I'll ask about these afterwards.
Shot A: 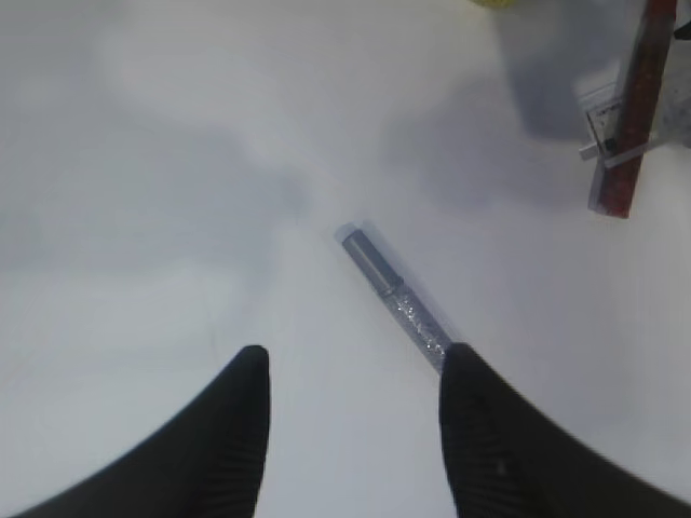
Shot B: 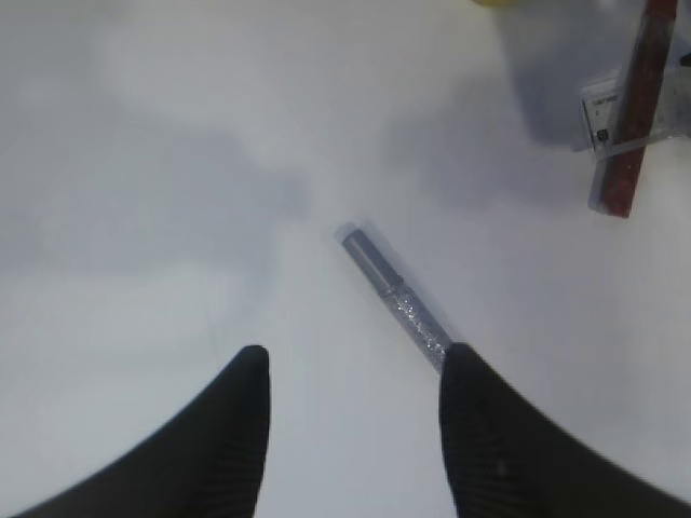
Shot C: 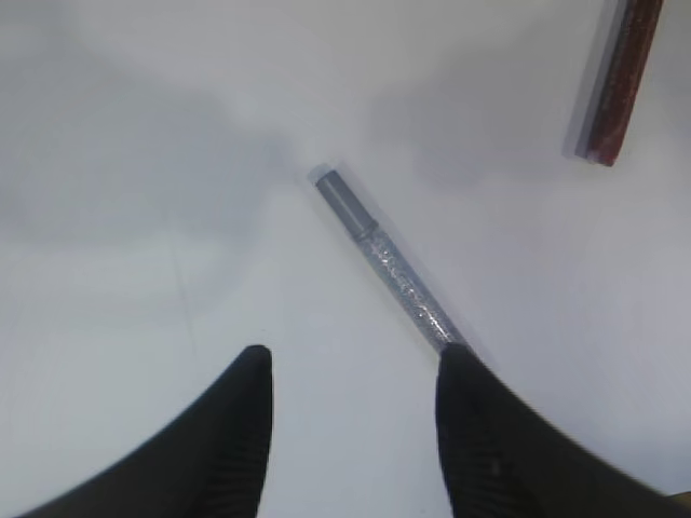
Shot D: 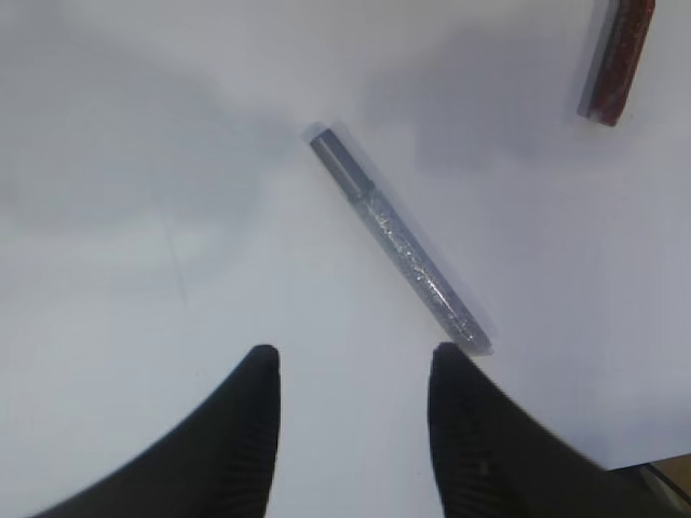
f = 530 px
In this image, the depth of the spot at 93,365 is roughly 24.1 centimeters.
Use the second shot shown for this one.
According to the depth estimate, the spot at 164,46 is 24.3 centimeters from the camera.
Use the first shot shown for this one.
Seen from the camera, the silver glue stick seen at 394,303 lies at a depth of 24.8 centimeters.
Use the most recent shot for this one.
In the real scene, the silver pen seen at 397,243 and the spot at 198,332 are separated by 10.0 centimeters, point to point.
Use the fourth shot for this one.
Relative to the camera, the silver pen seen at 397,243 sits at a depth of 23.9 centimeters.
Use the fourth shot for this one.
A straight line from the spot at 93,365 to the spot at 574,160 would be 24.1 centimeters long.
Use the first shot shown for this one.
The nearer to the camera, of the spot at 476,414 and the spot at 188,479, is the spot at 188,479.
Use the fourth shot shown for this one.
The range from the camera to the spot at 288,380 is 25.4 centimeters.
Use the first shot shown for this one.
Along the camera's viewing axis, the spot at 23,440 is 24.5 centimeters out.
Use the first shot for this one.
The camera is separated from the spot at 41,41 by 23.9 centimeters.
